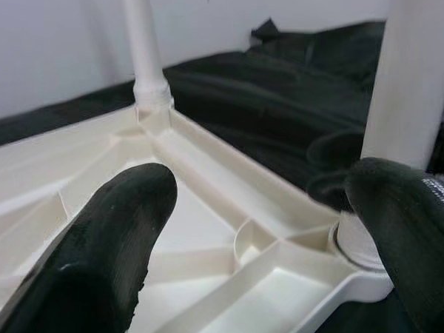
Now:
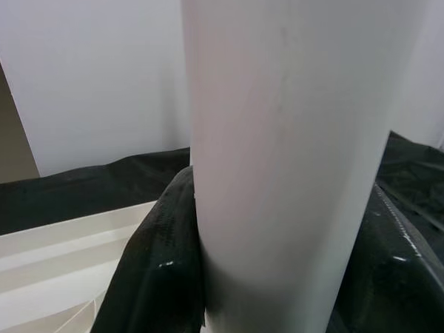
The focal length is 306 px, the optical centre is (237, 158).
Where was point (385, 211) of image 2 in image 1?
on the gripper
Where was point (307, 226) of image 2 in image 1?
out of view
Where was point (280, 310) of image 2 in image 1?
out of view
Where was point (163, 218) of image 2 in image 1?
on the gripper
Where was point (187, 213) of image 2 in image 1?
on the gripper
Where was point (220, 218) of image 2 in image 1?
out of view
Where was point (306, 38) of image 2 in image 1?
out of view
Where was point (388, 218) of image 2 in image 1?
on the gripper
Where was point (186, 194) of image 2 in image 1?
on the gripper
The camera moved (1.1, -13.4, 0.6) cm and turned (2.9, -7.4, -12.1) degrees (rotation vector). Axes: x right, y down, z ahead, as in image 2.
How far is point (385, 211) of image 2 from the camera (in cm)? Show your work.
Same point in image 1: it moves with the camera, so can't triangulate
Depth: about 6.5 cm
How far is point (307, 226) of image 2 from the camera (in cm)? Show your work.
Same point in image 1: out of view, so can't triangulate
Depth: about 5.5 cm
